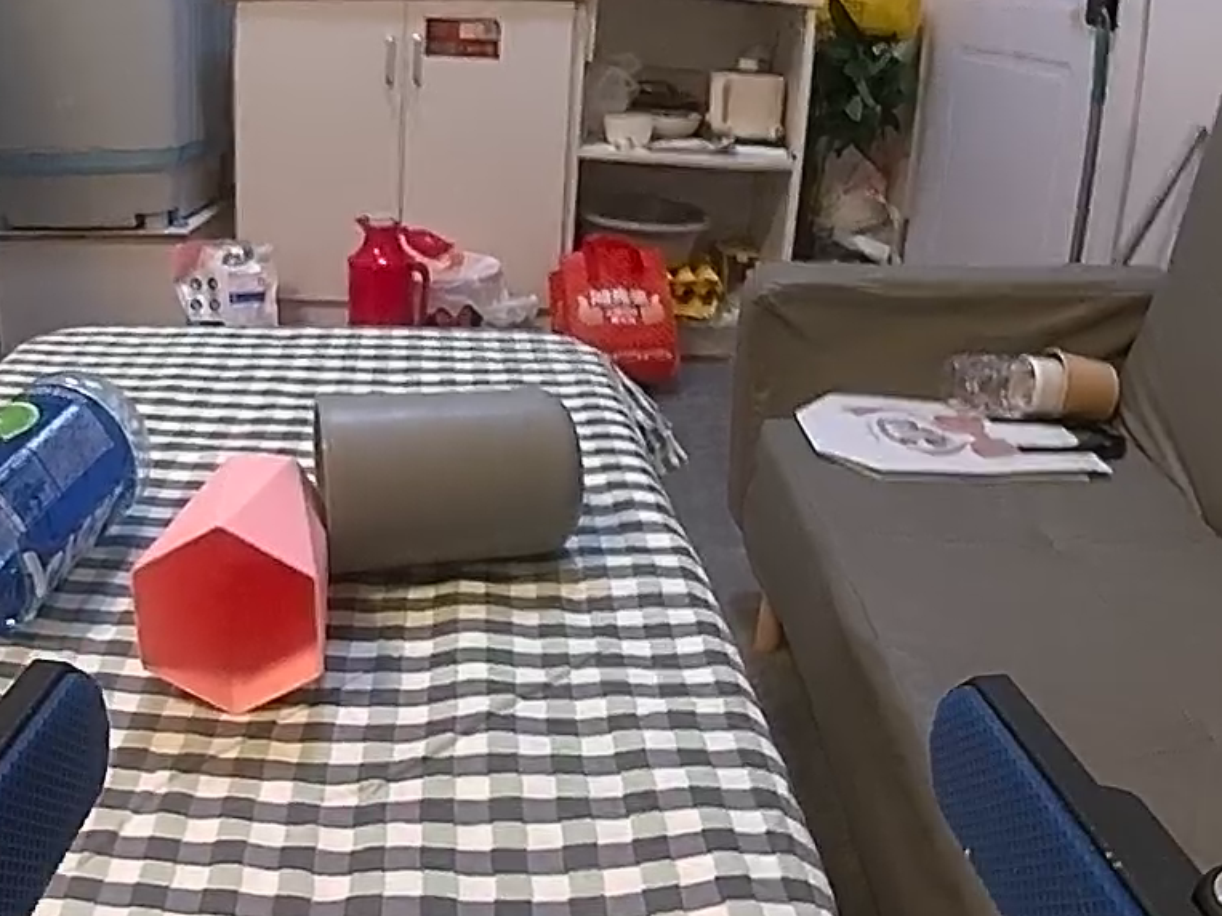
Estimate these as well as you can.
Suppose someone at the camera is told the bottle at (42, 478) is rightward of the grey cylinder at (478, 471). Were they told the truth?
No
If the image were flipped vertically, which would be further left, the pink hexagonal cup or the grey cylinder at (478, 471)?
The pink hexagonal cup
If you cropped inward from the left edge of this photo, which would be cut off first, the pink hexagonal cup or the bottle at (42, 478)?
The bottle
